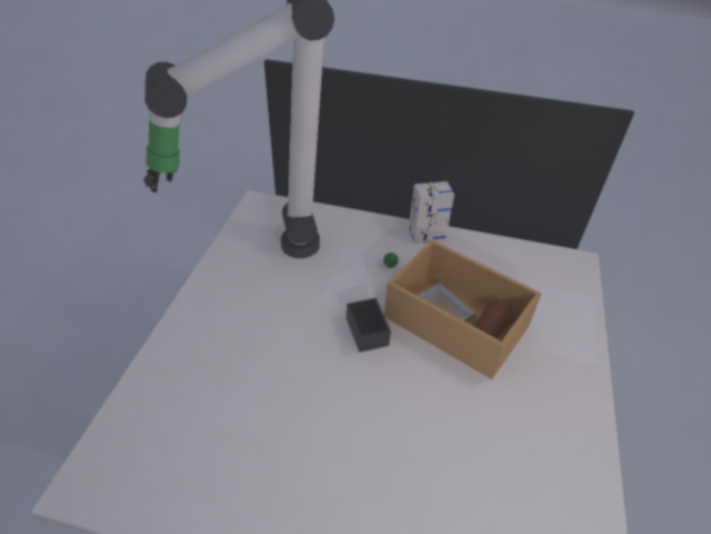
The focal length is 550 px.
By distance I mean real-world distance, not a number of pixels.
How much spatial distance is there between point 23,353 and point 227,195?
44.83 inches

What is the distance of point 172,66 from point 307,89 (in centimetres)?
28.5

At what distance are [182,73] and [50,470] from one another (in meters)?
1.306

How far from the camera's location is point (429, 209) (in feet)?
4.866

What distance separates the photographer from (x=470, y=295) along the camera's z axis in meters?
1.406

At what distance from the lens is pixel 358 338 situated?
1.259 meters

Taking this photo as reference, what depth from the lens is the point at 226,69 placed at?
1121 millimetres

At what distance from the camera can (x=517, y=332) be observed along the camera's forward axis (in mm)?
1220

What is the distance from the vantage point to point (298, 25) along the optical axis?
1.080 metres

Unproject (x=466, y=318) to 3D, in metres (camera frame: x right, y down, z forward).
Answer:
(0.270, 0.126, 1.331)

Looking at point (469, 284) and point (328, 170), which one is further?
point (328, 170)

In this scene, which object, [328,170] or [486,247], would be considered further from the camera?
[328,170]

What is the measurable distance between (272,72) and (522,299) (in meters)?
1.026

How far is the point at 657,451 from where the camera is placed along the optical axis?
1.790 m

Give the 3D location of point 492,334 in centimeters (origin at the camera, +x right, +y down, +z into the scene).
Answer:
(31.7, 15.5, 125.9)

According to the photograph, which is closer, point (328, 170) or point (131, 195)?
point (328, 170)

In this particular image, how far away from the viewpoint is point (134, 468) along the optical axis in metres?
1.062
